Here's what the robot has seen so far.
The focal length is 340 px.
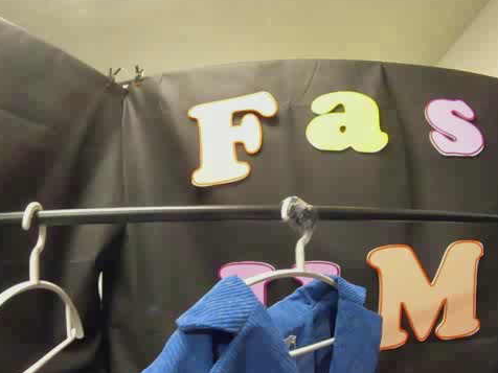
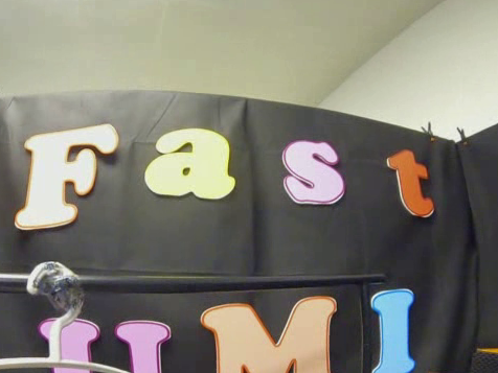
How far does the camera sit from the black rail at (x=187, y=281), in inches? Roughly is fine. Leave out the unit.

11

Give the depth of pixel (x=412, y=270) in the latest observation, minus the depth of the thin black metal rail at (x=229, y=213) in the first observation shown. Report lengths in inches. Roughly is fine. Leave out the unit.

20

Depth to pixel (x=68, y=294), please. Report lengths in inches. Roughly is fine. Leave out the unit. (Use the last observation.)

9

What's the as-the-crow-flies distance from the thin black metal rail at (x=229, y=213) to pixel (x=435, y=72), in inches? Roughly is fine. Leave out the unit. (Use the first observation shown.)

42

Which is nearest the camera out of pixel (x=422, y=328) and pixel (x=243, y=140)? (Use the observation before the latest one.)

pixel (x=422, y=328)

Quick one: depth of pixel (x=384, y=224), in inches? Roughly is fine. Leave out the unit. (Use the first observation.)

31

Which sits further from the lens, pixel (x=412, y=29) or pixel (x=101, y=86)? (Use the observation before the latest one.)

pixel (x=412, y=29)

